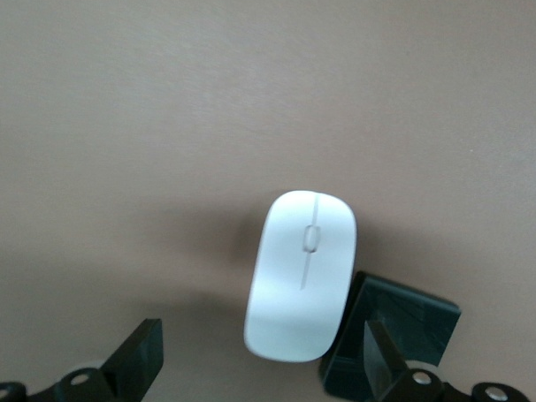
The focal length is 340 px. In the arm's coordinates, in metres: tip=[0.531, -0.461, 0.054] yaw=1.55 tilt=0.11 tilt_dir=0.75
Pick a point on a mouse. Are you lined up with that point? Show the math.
Mouse: pixel (302, 278)
Going straight down, the gripper lands at: (262, 288)
Offset right in the image ≈ 0.024 m
Offset up in the image ≈ 0.005 m
Image right, in the arm's axes = (cos(yaw), sin(yaw)) = (cos(1.55), sin(1.55)) = (0.021, 1.000)
Image up, in the arm's axes = (-sin(yaw), cos(yaw)) = (-1.000, 0.021)
Move = offset right · image right + offset up · image up = 0.024 · (0.021, 1.000) + 0.005 · (-1.000, 0.021) = (-0.004, 0.024) m
New position = tip + move = (0.531, -0.461) + (-0.004, 0.024) = (0.527, -0.437) m
Distance to move = √((-0.004)² + 0.024²) = 0.024 m
Lined up (within 0.02 m)? 0.024 ≥ 0.02, so no
